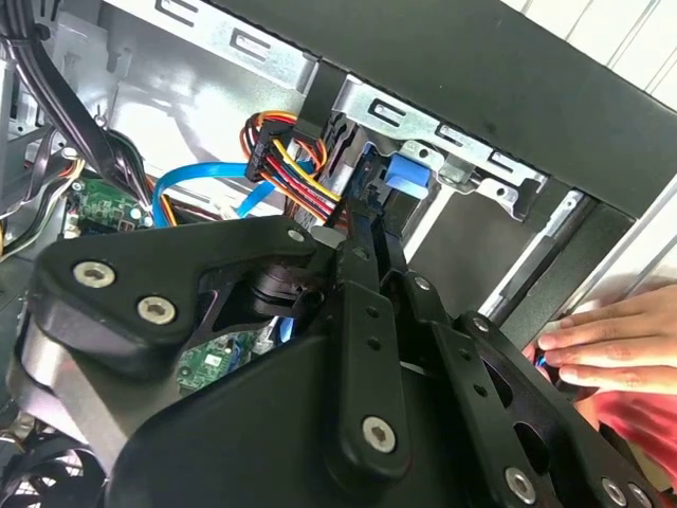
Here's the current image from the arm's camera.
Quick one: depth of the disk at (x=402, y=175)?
Roughly 16 centimetres.
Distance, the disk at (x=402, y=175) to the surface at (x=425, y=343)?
About 8 centimetres apart.
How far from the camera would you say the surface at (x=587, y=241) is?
16 centimetres or so.
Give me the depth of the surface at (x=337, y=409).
Somewhere near 6 centimetres.
